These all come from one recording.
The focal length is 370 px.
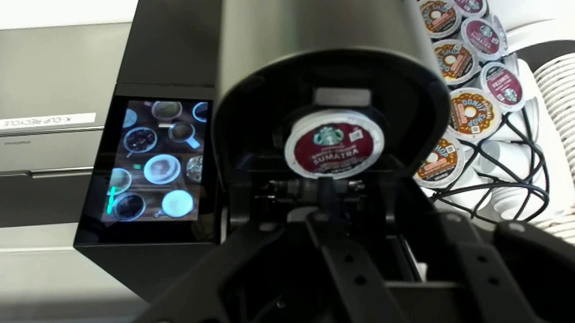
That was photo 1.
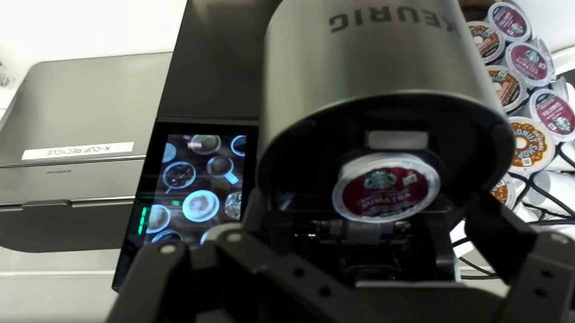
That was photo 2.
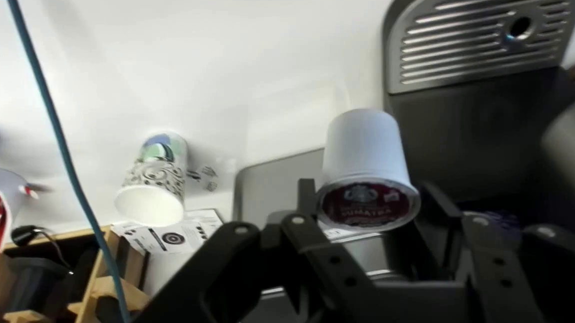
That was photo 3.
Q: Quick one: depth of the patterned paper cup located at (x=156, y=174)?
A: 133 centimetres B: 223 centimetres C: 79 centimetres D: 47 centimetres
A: D
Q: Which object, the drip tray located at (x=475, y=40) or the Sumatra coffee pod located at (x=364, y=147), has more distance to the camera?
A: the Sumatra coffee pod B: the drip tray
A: B
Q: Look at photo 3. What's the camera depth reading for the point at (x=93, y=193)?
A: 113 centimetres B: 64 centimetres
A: B
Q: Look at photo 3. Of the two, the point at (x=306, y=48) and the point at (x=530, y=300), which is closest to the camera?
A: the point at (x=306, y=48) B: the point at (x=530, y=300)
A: B
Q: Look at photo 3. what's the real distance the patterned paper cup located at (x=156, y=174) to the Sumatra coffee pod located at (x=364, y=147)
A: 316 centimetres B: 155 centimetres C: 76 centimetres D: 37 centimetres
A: D
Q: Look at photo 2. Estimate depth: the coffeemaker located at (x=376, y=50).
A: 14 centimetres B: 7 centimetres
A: A
